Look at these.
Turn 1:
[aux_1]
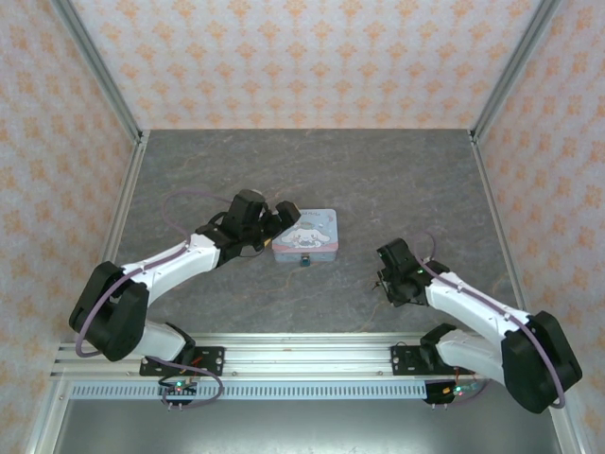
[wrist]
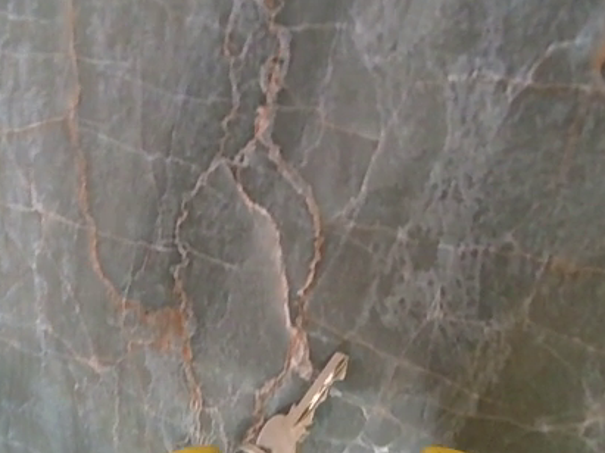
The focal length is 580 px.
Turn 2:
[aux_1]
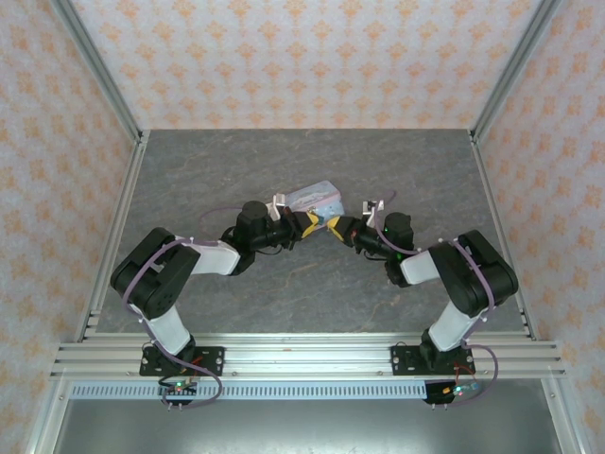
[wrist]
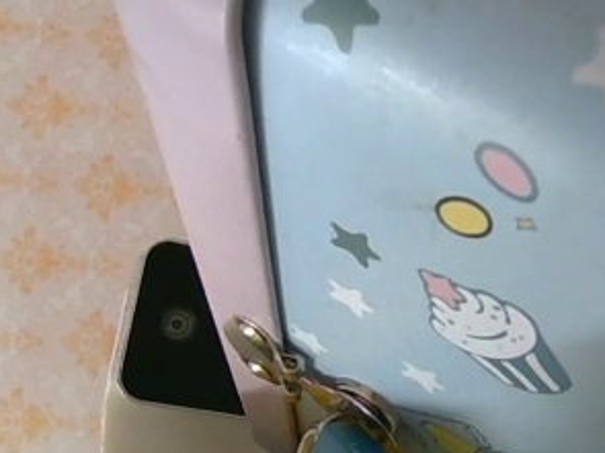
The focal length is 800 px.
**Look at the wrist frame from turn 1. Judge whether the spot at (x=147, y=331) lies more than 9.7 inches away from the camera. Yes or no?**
No

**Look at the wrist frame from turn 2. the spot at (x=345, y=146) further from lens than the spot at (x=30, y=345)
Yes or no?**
No

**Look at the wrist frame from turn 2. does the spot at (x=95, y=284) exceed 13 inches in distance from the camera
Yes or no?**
Yes

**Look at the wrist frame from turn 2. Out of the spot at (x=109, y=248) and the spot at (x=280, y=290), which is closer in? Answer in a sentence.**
It looks like the spot at (x=280, y=290) is nearer.

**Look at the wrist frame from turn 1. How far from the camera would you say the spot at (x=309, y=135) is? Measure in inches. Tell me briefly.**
Roughly 3.5 inches.

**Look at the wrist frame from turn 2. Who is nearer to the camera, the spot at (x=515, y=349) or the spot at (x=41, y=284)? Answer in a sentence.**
The spot at (x=515, y=349) is nearer.

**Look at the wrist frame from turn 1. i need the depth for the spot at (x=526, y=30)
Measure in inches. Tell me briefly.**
2.9 inches or so.

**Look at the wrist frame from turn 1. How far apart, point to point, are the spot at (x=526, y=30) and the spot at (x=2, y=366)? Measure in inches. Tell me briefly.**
Somewhere around 5.1 inches.

